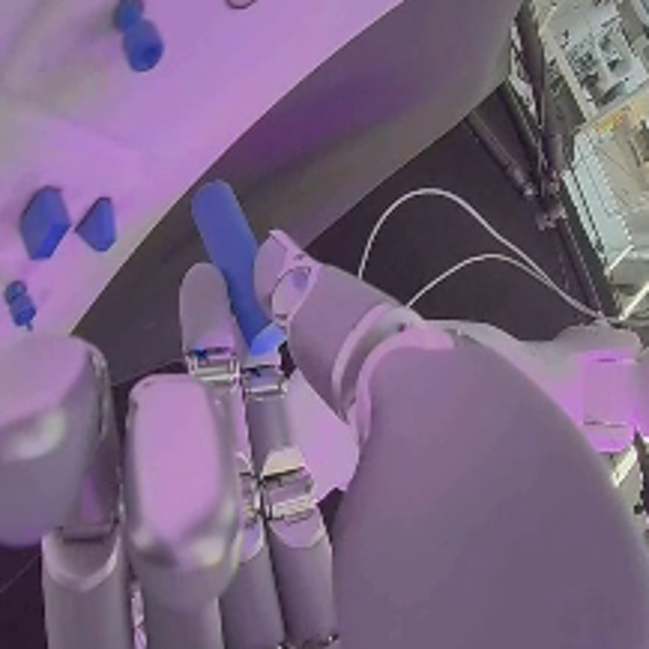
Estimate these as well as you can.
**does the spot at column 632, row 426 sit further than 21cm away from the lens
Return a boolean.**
true

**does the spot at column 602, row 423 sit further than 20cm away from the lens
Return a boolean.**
true

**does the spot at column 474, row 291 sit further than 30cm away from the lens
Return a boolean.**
true

